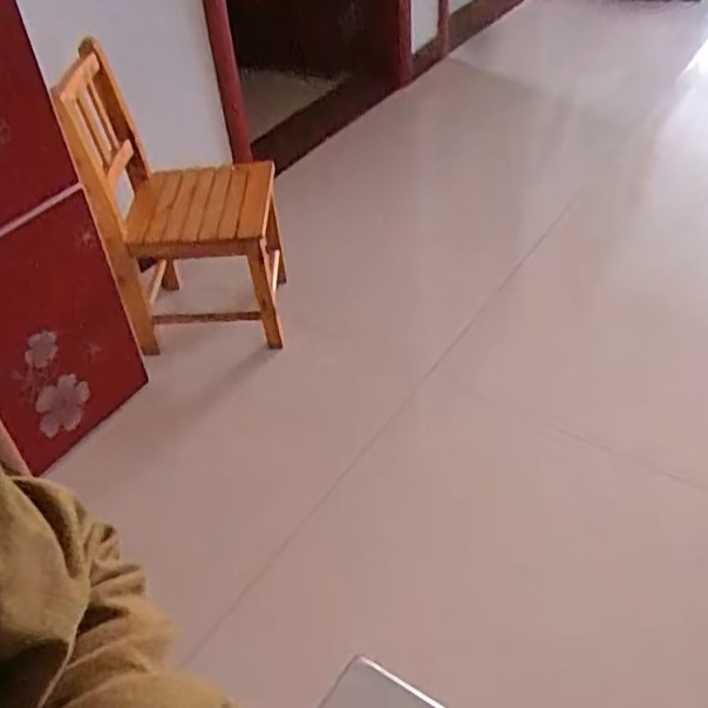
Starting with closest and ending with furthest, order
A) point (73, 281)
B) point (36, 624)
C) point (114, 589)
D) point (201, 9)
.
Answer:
point (36, 624), point (114, 589), point (73, 281), point (201, 9)

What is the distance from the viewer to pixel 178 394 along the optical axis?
1.719 metres

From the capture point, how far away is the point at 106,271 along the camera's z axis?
1.326 m

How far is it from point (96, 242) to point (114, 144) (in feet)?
0.687

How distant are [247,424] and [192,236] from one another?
0.522 meters

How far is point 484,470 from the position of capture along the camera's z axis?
5.112 ft

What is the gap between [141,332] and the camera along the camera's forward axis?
1.467 meters

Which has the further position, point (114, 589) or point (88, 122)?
point (88, 122)

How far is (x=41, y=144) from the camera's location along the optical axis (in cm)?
112.1

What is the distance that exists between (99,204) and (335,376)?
63.7 centimetres

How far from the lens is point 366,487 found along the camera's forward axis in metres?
1.663

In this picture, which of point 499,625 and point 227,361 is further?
point 227,361

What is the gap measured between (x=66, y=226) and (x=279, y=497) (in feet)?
2.598

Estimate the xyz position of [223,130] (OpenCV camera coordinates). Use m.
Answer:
(-0.299, -0.511, 1.687)

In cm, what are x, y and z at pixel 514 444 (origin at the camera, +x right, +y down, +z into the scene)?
(33.1, 18.8, 152.4)

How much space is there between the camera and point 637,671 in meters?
1.338

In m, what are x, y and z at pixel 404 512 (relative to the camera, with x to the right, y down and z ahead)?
(0.112, 0.348, 1.615)

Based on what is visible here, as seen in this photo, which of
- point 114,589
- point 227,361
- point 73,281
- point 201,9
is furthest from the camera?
point 227,361

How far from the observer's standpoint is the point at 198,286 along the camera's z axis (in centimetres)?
156.1

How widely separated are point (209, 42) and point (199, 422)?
82.4 centimetres

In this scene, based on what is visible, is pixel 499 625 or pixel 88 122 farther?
pixel 499 625

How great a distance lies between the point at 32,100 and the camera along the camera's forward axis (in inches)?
42.02

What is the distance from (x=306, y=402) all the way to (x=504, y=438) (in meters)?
0.454
